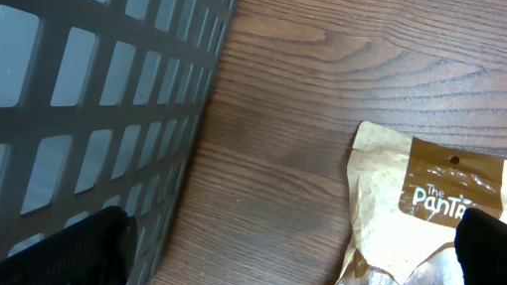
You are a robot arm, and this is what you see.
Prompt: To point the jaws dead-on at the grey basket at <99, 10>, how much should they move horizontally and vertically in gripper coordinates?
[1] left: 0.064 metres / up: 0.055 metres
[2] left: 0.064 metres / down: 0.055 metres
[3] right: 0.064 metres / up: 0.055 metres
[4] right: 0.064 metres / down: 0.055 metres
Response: [1]

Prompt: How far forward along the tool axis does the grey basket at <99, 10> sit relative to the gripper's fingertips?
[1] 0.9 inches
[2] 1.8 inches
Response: [2]

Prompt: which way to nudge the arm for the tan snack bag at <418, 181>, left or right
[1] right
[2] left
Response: [1]

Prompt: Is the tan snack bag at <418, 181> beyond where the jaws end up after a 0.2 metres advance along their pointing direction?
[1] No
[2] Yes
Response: [1]

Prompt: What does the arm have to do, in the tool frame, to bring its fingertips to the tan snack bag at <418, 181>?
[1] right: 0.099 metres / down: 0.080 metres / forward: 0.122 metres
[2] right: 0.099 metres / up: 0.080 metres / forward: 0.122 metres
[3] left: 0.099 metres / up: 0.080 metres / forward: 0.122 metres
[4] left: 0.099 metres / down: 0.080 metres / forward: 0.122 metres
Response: [1]

